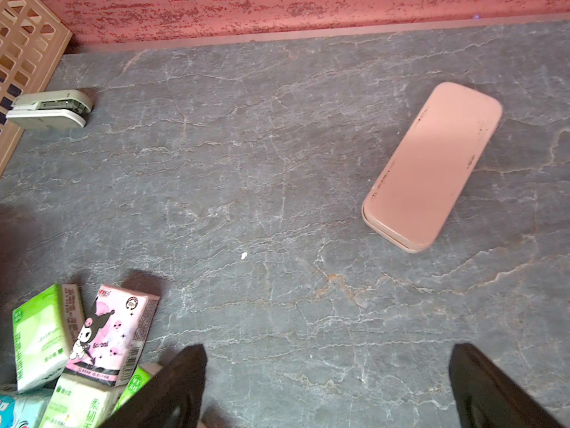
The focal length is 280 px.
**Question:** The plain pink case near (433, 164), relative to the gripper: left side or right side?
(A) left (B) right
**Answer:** (B)

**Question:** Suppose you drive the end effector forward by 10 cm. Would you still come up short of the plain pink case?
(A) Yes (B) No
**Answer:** (A)

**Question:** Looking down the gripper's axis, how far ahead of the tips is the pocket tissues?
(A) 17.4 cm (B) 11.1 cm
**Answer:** (B)

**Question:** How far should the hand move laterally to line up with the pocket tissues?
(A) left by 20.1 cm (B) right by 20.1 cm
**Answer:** (A)

